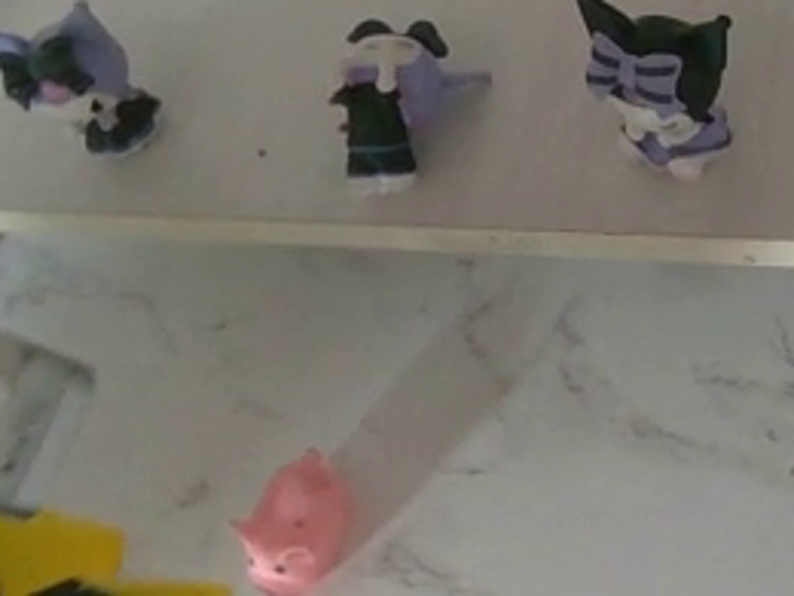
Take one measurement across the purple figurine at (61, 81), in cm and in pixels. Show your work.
Real span ≈ 4.0 cm
Endpoints: (23, 108), (118, 42)
Apparent span = √((118 − 23)² + (108 − 42)²) = 116 px
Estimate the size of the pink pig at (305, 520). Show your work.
Real span ≈ 4.2 cm
Endpoints: (252, 574), (343, 483)
Apparent span = √((343 − 252)² + (574 − 483)²) = 129 px
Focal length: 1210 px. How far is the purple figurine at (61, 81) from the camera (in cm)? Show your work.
Distance = focal length × real span / apparent span = 1210 × 4.0 / 116 = 41.7 cm
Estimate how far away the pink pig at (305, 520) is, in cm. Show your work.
Distance = focal length × real span / apparent span = 1210 × 4.2 / 129 = 39.4 cm
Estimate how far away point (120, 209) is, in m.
0.433
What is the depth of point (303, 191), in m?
0.415
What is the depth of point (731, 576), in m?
0.380
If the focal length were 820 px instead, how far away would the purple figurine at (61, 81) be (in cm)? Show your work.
Distance = focal length × real span / apparent span = 820 × 4.0 / 116 = 28.3 cm
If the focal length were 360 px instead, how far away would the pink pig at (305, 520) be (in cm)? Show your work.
Distance = focal length × real span / apparent span = 360 × 4.2 / 129 = 11.7 cm
